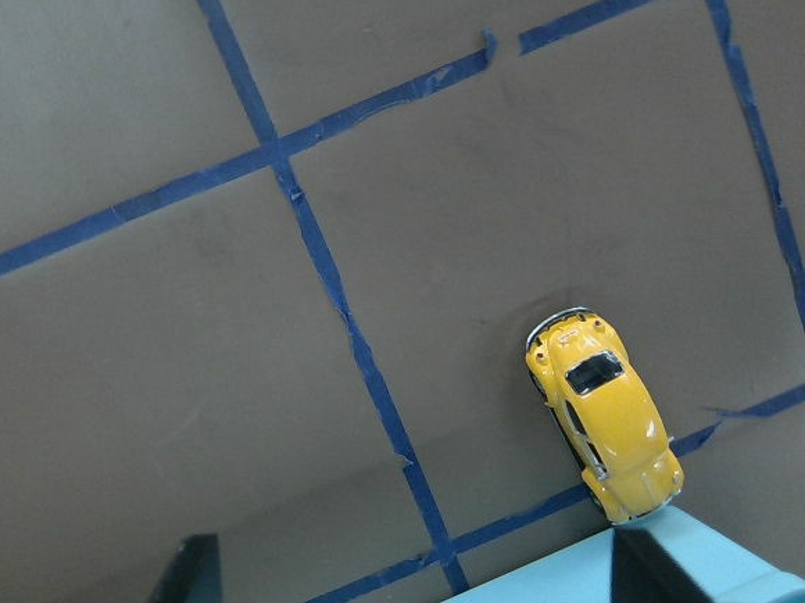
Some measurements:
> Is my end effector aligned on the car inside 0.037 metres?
Nope
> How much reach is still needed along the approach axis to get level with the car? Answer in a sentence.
Projected onto the approach axis, the distance from the fingertips to the car comes to 0.127 metres.
